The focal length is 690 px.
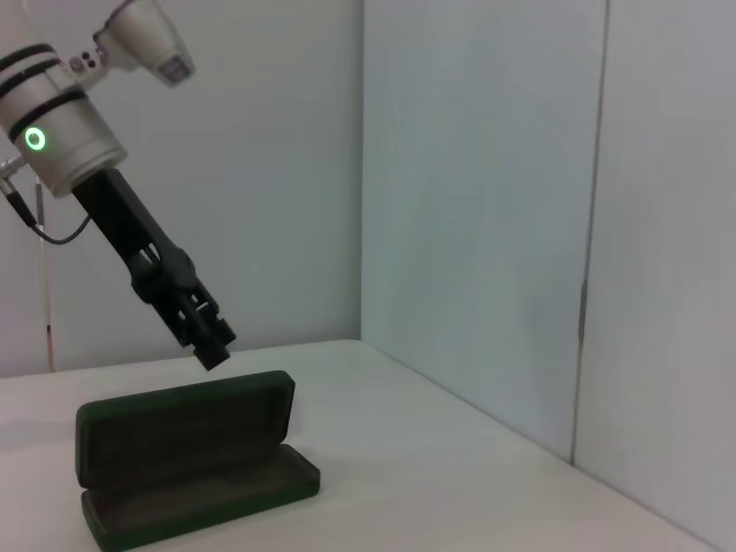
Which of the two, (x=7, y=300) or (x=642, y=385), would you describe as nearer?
(x=642, y=385)

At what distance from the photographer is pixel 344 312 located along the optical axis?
0.924 metres

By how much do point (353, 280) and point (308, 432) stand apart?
32.0 centimetres

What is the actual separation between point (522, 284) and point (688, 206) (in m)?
0.181

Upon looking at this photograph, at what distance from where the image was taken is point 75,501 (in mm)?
511

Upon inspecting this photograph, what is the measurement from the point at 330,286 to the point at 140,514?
18.45 inches

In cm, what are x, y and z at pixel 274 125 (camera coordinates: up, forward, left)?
(18.4, 84.3, 12.3)

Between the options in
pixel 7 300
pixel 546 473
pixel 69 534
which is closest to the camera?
pixel 69 534

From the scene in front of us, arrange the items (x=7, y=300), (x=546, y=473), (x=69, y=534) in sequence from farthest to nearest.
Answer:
1. (x=7, y=300)
2. (x=546, y=473)
3. (x=69, y=534)

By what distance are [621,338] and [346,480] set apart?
23.8 centimetres

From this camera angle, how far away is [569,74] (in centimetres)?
55.8

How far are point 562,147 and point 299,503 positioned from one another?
1.138ft

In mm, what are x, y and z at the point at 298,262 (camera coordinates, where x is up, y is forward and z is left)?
(19, 885, 99)

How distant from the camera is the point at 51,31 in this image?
0.714m

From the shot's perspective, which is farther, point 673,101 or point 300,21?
point 300,21

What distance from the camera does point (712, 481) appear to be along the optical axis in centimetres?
46.4

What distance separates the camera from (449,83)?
27.90 inches

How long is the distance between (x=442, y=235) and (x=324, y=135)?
0.773 feet

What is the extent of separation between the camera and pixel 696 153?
0.460 metres

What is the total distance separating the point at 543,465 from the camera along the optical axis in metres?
0.588

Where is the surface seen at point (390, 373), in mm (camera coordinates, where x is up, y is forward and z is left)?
(-110, 802, -17)

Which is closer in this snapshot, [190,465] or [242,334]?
[190,465]

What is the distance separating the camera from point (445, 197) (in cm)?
72.5
